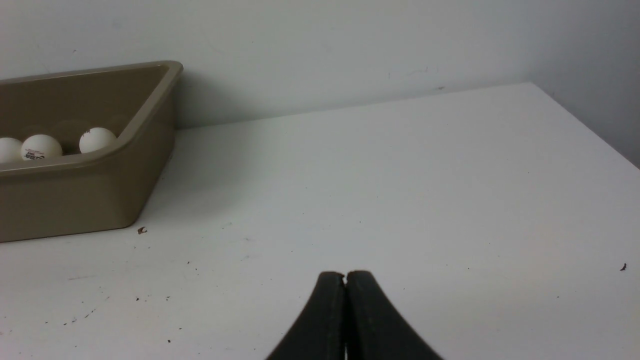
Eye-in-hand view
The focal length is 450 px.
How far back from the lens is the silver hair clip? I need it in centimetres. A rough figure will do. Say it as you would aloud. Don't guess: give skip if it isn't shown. skip
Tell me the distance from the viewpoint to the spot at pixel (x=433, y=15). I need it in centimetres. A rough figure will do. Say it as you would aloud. Fifty-four centimetres.
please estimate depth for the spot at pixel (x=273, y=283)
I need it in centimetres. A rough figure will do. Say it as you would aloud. Thirty-four centimetres.
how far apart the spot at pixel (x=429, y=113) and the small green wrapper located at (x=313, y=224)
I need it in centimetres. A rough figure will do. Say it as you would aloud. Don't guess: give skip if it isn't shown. skip
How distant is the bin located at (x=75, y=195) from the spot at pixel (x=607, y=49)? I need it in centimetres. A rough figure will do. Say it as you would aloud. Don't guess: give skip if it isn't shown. Sixty-two centimetres.
